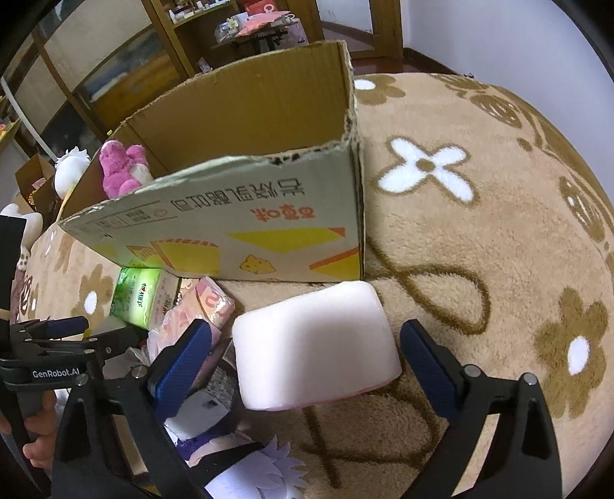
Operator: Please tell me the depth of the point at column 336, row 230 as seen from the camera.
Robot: approx. 100 mm
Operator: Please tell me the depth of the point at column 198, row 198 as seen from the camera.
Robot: approx. 82 mm
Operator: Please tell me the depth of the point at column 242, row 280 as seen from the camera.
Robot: approx. 176 mm
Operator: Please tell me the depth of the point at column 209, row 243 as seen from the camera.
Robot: approx. 120 mm
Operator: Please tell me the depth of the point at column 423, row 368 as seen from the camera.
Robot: approx. 82 mm
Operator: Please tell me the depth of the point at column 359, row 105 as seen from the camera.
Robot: approx. 245 mm
